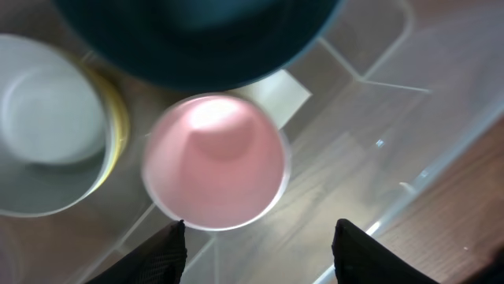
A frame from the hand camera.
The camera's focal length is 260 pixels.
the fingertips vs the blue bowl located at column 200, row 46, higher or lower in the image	Lower
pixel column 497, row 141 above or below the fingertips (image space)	Above
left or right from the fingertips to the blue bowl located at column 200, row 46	Left
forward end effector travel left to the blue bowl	5.7 inches
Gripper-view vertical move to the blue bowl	Up
